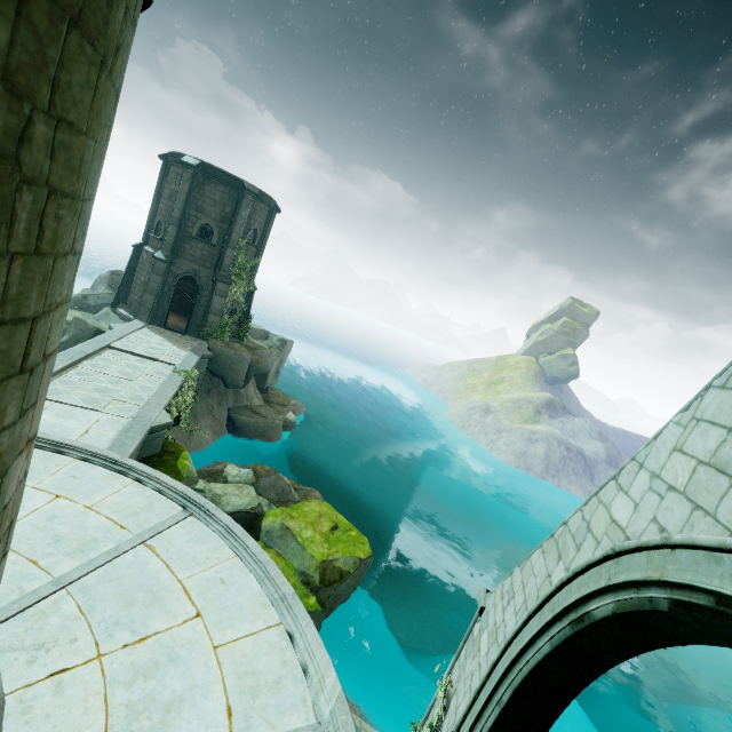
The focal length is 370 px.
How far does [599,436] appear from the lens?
48.4 metres

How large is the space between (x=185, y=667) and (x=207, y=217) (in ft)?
71.6

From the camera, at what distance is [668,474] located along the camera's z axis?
313 cm

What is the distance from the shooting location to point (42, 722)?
14.2ft

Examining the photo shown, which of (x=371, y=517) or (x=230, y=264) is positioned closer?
(x=230, y=264)

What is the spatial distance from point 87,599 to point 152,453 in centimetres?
646

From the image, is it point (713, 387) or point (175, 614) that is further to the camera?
point (175, 614)

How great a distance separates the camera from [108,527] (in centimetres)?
723

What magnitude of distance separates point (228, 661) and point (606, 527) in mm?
5844

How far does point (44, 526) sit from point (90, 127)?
25.0 ft

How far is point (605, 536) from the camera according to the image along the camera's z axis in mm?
3654

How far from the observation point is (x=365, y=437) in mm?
46531

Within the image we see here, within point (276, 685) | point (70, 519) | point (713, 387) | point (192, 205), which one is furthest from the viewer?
point (192, 205)

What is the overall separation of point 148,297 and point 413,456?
3296 centimetres

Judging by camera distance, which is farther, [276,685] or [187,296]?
[187,296]

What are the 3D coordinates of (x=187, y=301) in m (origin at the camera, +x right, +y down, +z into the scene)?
(-13.56, -4.90, 27.73)

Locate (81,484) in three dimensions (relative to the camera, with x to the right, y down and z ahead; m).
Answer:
(-6.24, 2.60, 8.04)

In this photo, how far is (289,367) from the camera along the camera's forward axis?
70.1 meters

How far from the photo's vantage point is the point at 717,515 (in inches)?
96.3

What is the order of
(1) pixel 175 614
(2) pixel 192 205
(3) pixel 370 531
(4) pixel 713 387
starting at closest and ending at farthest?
1. (4) pixel 713 387
2. (1) pixel 175 614
3. (2) pixel 192 205
4. (3) pixel 370 531

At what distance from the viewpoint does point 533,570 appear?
200 inches

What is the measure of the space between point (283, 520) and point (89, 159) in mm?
12208

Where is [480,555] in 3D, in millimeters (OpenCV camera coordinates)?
(9957, 16396, 31703)
